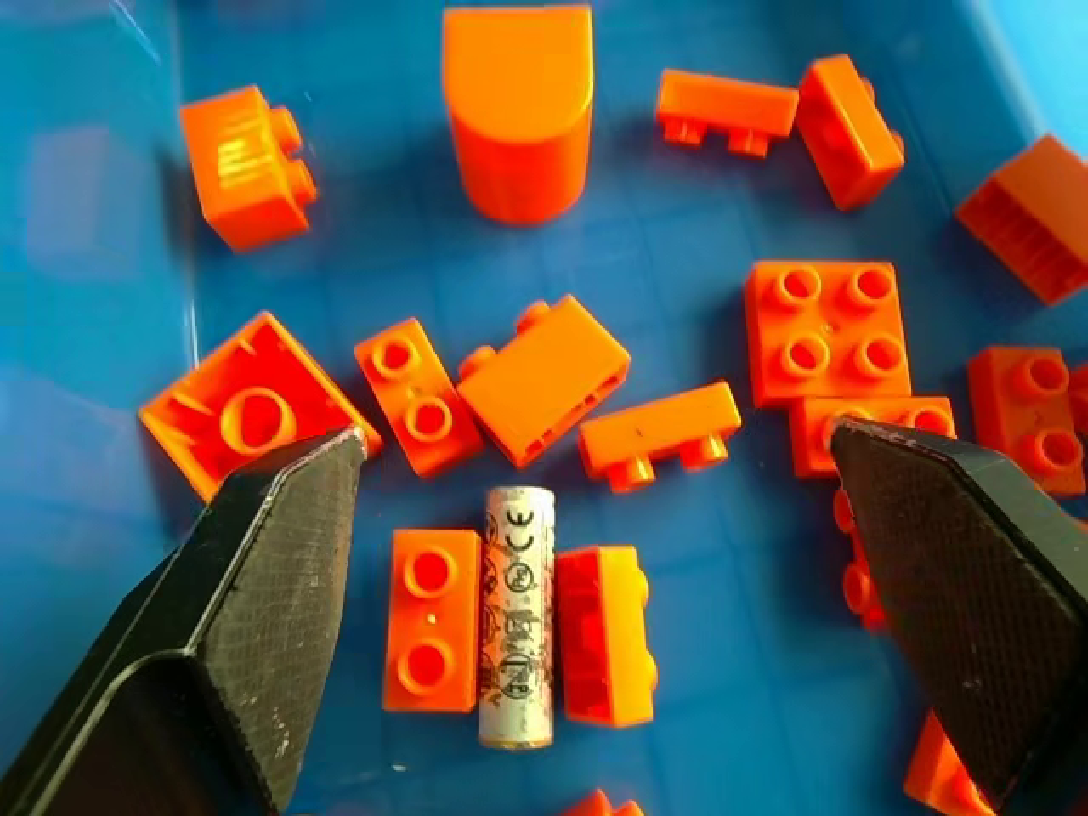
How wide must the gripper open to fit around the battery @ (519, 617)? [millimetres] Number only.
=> 13
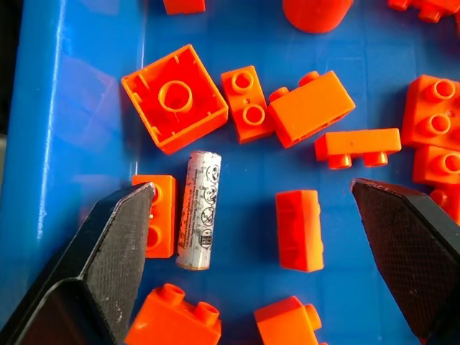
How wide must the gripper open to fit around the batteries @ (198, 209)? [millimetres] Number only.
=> 13
